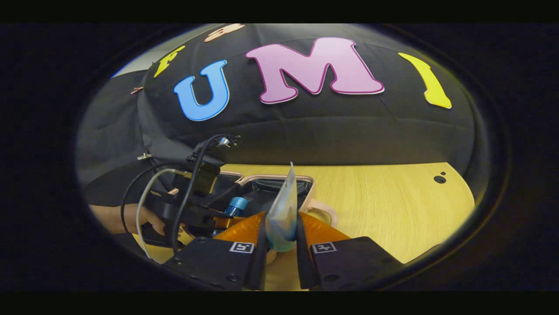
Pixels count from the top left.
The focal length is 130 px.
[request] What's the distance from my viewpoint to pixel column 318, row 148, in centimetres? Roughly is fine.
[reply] 41
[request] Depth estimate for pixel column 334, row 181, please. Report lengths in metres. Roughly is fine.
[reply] 0.36
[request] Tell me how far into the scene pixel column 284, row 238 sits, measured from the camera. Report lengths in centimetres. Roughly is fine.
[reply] 10
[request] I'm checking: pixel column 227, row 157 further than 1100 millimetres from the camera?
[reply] no
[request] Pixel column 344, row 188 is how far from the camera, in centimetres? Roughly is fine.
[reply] 32
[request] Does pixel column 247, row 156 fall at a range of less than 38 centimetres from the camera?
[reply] no
